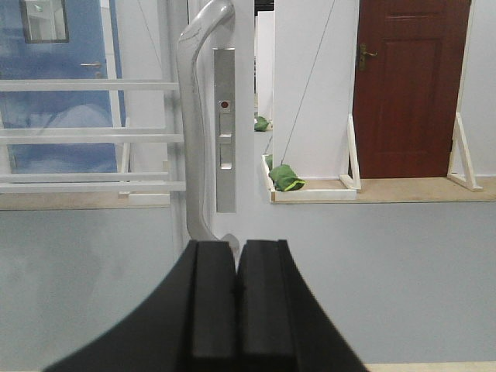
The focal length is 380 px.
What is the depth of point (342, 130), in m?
3.125
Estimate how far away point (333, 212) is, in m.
2.595
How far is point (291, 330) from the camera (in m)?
0.078
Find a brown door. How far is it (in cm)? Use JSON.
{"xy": [408, 84], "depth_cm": 299.6}
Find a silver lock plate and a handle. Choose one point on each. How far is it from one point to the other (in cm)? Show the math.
Silver lock plate: at (225, 128), depth ≈ 48.4 cm
Handle: at (194, 117), depth ≈ 46.3 cm
Gap across the image ≈ 3.8 cm
Depth gap = 48.4 - 46.3 = 2.1 cm
Straight-line distance = √(gap across the image² + depth gap²) = √(3.8² + 2.1²) = 4.3 cm
